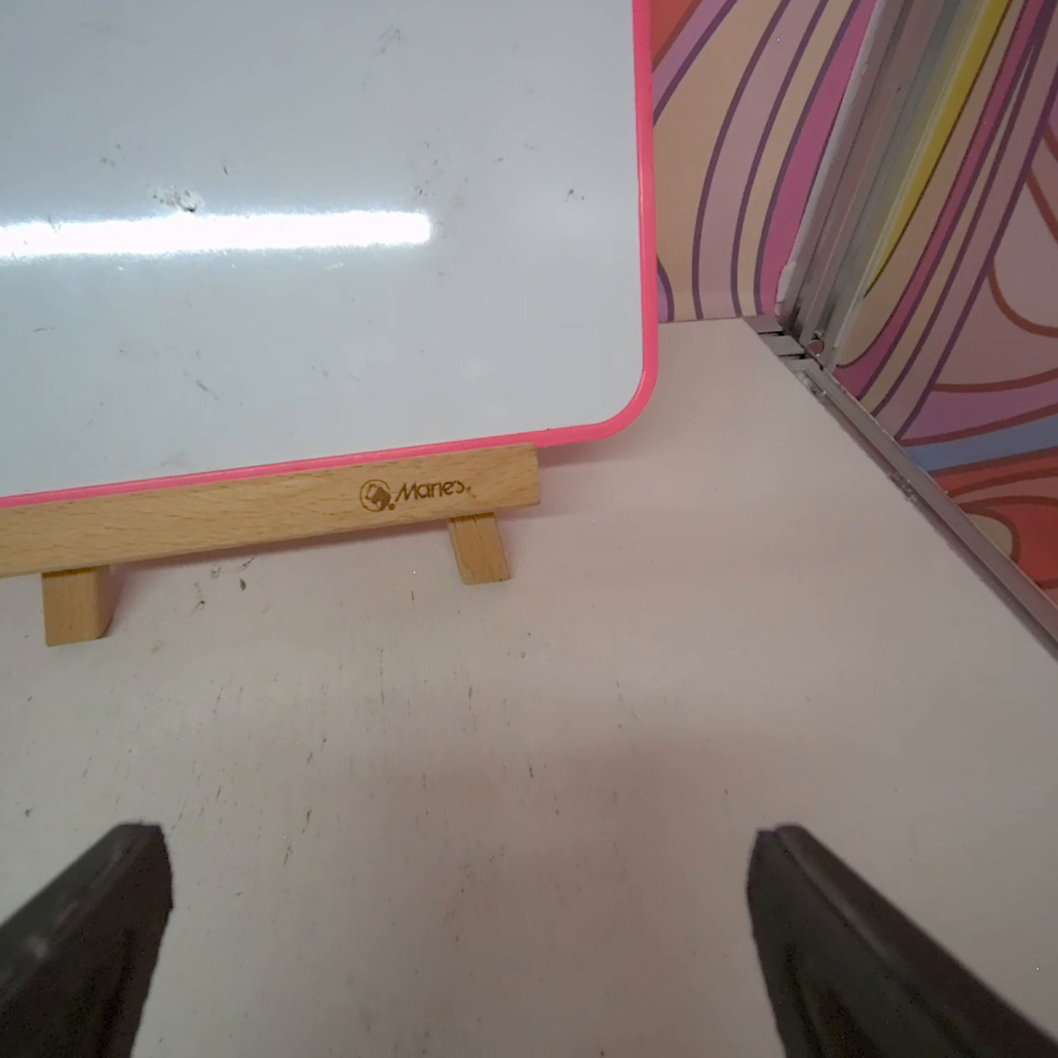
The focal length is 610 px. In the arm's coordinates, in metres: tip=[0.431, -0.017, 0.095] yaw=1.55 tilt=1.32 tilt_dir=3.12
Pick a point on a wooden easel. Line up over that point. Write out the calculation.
Wooden easel: pixel (235, 514)
Where the gripper would land: (474, 1003)
Error right in the picture ≈ -0.087 m
Error up in the picture ≈ 0.123 m
Picture right, in the arm's axes = (cos(yaw), sin(yaw)) = (cos(1.55), sin(1.55)) = (0.021, 1.000)
Picture up, in the arm's axes = (-sin(yaw), cos(yaw)) = (-1.000, 0.021)
Move = error right · picture right + error up · picture up = -0.087 · (0.021, 1.000) + 0.123 · (-1.000, 0.021) = (-0.125, -0.084) m
New position = tip + move = (0.431, -0.017) + (-0.125, -0.084) = (0.306, -0.101) m
Distance to move = √((-0.125)² + (-0.084)²) = 0.151 m
Already lined up (within 0.02 m)? 0.151 ≥ 0.02, so no
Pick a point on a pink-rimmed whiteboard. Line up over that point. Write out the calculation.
Pink-rimmed whiteboard: pixel (103, 211)
Where the gripper would land: (474, 1003)
Error right in the picture ≈ -0.120 m
Error up in the picture ≈ 0.166 m
Picture right, in the arm's axes = (cos(yaw), sin(yaw)) = (cos(1.55), sin(1.55)) = (0.021, 1.000)
Picture up, in the arm's axes = (-sin(yaw), cos(yaw)) = (-1.000, 0.021)
Move = error right · picture right + error up · picture up = -0.120 · (0.021, 1.000) + 0.166 · (-1.000, 0.021) = (-0.169, -0.117) m
New position = tip + move = (0.431, -0.017) + (-0.169, -0.117) = (0.262, -0.134) m
Distance to move = √((-0.169)² + (-0.117)²) = 0.206 m
Already lined up (within 0.02 m)? 0.206 ≥ 0.02, so no
